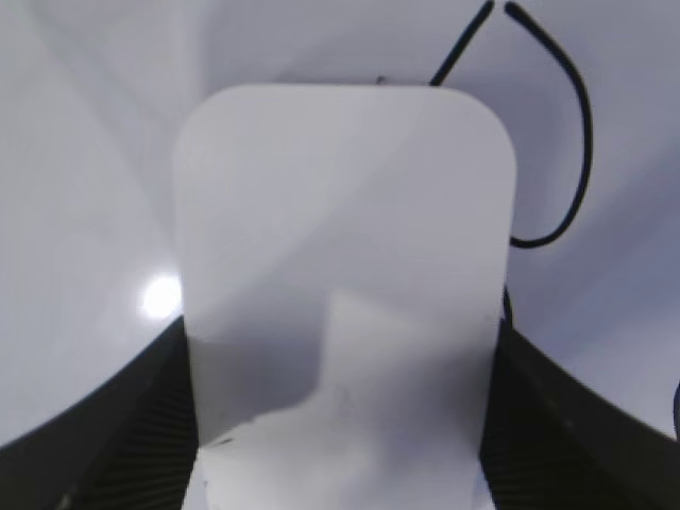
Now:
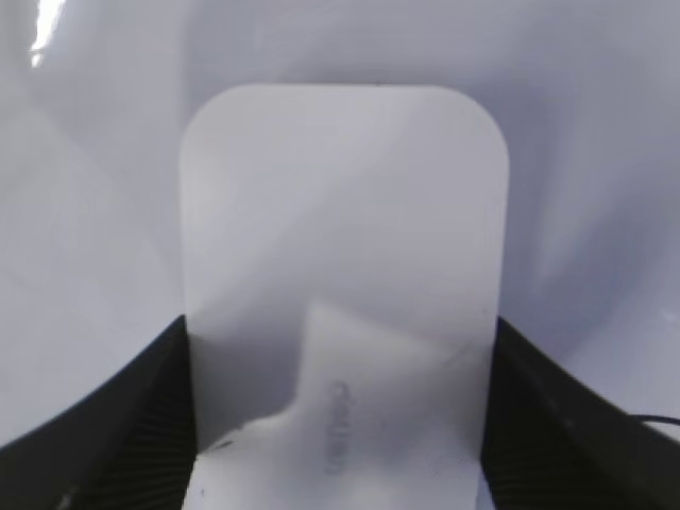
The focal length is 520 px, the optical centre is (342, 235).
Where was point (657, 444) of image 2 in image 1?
on the gripper
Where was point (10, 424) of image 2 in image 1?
[67, 303]
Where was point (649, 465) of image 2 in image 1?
on the gripper
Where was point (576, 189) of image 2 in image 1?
out of view
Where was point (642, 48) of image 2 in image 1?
out of view
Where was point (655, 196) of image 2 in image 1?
out of view
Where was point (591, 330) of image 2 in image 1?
out of view
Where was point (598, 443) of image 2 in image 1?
on the gripper
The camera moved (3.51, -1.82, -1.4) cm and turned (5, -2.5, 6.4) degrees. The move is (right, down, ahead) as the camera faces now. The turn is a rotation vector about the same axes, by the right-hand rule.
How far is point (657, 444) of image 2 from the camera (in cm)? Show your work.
Match in image 1: it moves with the camera, so can't triangulate
Depth by eye ≈ 7.0 cm
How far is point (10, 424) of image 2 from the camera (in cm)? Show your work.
Match in image 1: (67, 303)
Lens distortion: small
Without the rotation = (67, 303) rotated by (-5, 2.5, -6.4) degrees = (103, 377)
Parallax in x = 103 − 10 = 93 px
Pixels from centre = 103 − 342 = -239 px
Depth = (focal length × move right − pixels from centre × move ahead) / parallax = (520 × 3.51 − (-239) × (-1.4)) / 93 = (1825.2 − 334.6) / 93 = 1490.6 / 93 = 16.0 cm
